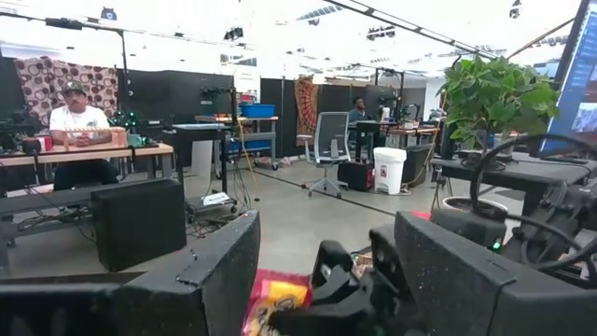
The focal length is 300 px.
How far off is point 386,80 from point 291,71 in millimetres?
1687

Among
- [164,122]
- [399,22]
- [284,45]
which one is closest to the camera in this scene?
[164,122]

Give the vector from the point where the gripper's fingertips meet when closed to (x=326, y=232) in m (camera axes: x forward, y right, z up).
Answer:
(2.778, 0.236, -0.572)

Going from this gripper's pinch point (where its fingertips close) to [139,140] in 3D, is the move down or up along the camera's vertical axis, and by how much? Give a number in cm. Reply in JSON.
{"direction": "up", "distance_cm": 27.1}

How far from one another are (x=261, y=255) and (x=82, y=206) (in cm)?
159.1

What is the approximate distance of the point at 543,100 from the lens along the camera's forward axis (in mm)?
568

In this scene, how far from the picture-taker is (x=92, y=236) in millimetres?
2628

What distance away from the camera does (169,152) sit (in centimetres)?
249.9

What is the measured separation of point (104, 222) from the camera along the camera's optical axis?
206.8 centimetres

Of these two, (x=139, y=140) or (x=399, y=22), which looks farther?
(x=399, y=22)

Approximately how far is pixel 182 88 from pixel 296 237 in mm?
1832

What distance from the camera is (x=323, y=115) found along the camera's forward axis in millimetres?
3801

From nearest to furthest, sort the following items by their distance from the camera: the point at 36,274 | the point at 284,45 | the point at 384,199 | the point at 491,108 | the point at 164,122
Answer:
the point at 491,108
the point at 36,274
the point at 164,122
the point at 384,199
the point at 284,45

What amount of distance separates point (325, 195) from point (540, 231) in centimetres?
366.2

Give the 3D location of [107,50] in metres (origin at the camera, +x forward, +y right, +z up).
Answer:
(3.726, -2.410, 1.495)

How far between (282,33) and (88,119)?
3419 mm

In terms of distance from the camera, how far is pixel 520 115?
575 mm

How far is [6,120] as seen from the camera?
2.187 metres

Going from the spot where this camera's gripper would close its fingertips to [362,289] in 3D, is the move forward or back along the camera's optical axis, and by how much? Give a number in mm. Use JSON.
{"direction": "forward", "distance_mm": 151}

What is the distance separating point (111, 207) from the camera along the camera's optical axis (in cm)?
205.6

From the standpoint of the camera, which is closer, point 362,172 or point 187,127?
point 187,127

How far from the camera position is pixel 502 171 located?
1.064 metres

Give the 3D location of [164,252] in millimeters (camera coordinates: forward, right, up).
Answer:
(2399, -1089, -651)

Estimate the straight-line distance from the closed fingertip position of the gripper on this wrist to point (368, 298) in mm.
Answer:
168

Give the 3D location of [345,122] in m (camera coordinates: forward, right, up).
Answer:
(3.972, 0.583, 0.631)

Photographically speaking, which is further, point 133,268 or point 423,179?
point 423,179

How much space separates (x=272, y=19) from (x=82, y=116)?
3.319 m
